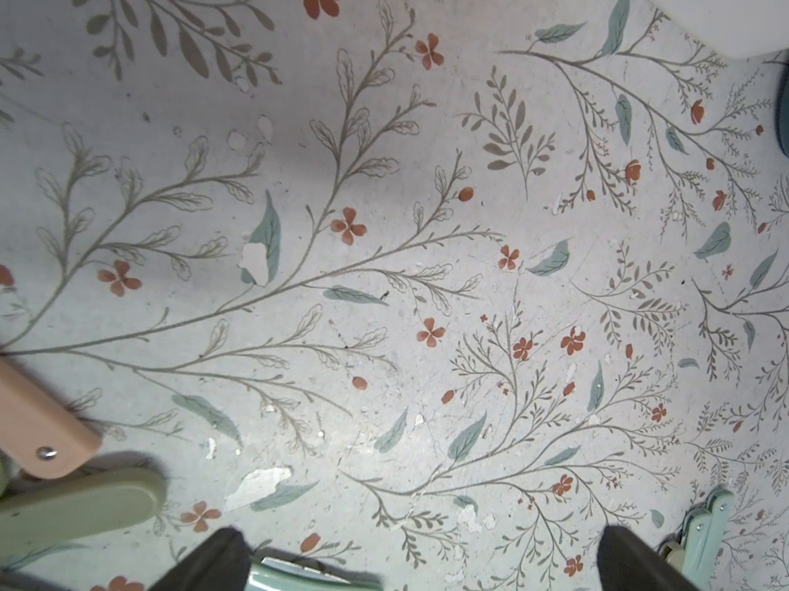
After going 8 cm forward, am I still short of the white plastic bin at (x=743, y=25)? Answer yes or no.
Yes.
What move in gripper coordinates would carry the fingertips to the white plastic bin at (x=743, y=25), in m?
right by 0.143, up by 0.127, forward by 0.153
